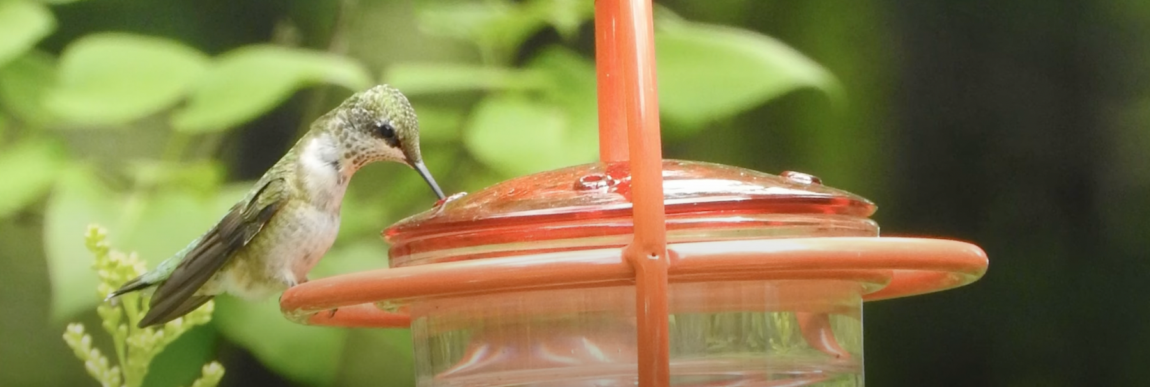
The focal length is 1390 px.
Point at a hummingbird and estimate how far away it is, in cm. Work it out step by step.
Position in the image: (287, 210)
Opposite edges: (138, 325), (412, 109)
Apparent size = sqrt((412 - 138)^2 + (325 - 109)^2) = 349 px
True size: about 10.1 cm
Distance = focal length * true size / apparent size = 1390 * 10.1 / 349 = 40.2 cm
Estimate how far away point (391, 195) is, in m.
0.479
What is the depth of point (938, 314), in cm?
46.2
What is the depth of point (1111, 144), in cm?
45.4
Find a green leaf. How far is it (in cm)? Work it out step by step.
Position in the image: (262, 83)
Opposite edges: (172, 118), (361, 64)
Apparent size = sqrt((361 - 172)^2 + (118 - 64)^2) = 197 px
True size: about 6.8 cm
Distance = focal length * true size / apparent size = 1390 * 6.8 / 197 = 48.0 cm
